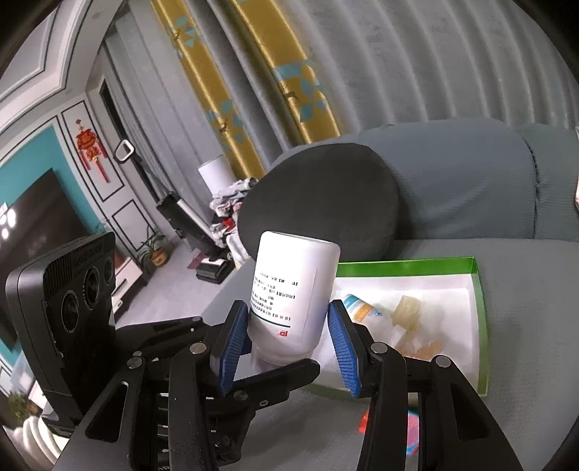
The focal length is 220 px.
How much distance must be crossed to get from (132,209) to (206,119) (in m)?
1.453

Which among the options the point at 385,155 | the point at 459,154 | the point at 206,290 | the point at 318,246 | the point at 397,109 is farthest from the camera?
the point at 206,290

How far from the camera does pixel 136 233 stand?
1934 mm

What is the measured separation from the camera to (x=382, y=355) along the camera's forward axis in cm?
6.7

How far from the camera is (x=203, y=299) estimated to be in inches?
51.75

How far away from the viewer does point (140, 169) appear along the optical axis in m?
1.869

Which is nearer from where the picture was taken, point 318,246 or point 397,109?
point 318,246

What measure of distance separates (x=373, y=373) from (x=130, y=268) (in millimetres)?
2199

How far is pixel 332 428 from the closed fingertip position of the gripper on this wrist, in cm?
21.4

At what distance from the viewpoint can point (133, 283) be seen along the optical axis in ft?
5.534

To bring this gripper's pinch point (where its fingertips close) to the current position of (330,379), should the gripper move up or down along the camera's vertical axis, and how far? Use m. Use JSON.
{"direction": "down", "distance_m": 0.145}

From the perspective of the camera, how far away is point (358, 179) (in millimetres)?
383

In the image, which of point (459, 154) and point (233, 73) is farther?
point (233, 73)

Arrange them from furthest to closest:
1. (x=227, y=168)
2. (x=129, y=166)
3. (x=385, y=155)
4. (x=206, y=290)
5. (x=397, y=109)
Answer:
(x=129, y=166), (x=206, y=290), (x=227, y=168), (x=397, y=109), (x=385, y=155)

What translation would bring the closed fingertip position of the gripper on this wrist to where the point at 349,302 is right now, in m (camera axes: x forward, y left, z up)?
(0.141, -0.076, -0.034)

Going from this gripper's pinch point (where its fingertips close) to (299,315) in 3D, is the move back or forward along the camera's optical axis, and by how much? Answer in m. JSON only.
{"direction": "back", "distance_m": 0.034}

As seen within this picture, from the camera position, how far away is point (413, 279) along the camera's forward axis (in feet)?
0.998

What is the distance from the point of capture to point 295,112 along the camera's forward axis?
81.0cm

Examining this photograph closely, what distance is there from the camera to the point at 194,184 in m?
1.464

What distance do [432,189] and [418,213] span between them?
0.211ft

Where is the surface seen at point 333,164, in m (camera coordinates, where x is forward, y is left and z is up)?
(0.439, -0.094, 0.173)

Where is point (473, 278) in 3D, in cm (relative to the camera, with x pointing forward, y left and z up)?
(23.6, -26.4, -4.5)

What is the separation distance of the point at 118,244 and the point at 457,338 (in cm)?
246.2

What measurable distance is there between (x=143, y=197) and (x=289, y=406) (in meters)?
2.443

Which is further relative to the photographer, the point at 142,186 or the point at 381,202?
the point at 142,186

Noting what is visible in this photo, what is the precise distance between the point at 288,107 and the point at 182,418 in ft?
3.342

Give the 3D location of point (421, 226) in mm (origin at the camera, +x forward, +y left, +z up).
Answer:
(430, -293, 45)
